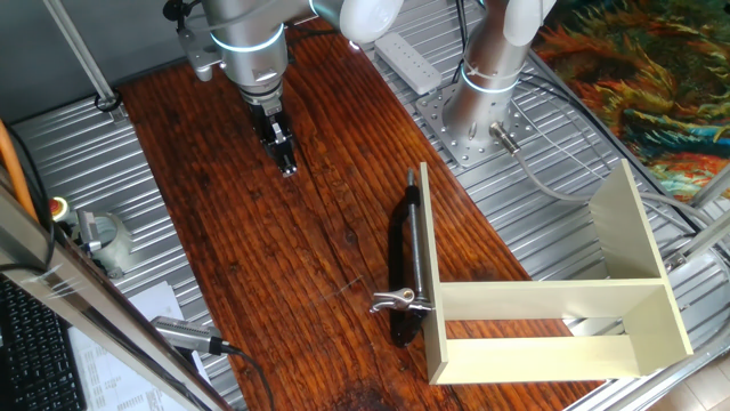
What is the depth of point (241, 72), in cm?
74.7
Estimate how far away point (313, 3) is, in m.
0.682
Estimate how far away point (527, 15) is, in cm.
92.8
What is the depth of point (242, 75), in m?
0.753
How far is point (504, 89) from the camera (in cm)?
111.0
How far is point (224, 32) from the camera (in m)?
0.686
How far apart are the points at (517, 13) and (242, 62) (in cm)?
49.1
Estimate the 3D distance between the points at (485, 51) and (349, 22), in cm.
46.5
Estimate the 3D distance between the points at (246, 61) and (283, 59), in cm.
6.3
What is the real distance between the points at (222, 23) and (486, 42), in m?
0.546
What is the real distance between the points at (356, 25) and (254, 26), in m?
0.135
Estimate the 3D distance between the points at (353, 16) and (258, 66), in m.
0.170
